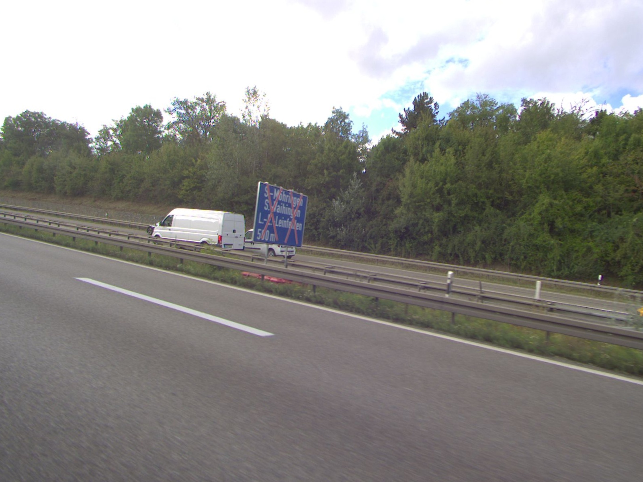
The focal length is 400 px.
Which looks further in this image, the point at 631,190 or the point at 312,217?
the point at 312,217

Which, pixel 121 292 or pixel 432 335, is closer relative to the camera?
pixel 432 335

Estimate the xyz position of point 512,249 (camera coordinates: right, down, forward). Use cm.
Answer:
(1366, 59, 2755)

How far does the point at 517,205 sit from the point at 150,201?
42.2 metres

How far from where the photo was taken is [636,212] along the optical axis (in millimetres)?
27141

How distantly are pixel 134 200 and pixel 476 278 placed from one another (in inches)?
1745

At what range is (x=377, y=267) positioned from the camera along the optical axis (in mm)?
26576

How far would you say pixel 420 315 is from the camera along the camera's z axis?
31.9 feet

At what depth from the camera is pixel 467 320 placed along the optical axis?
10.00m

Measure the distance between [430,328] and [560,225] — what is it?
22887 millimetres

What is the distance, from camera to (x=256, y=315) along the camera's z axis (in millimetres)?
7801

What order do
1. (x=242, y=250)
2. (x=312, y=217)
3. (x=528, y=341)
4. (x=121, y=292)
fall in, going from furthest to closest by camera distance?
1. (x=312, y=217)
2. (x=242, y=250)
3. (x=121, y=292)
4. (x=528, y=341)

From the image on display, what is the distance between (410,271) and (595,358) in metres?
18.5

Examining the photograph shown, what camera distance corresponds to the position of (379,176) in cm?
3706

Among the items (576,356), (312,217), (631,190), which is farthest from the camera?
(312,217)

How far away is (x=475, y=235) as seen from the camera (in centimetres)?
2927

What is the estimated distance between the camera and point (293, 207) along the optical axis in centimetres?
1512

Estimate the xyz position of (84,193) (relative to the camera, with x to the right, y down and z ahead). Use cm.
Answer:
(-3400, -662, 5926)

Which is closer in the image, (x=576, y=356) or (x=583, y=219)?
(x=576, y=356)

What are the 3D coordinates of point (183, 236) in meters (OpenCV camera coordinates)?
(-8.19, -0.26, 24.09)

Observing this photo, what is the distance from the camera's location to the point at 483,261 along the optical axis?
28355 mm

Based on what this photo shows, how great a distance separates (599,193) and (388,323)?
2645 cm

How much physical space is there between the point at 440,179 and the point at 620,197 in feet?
40.3
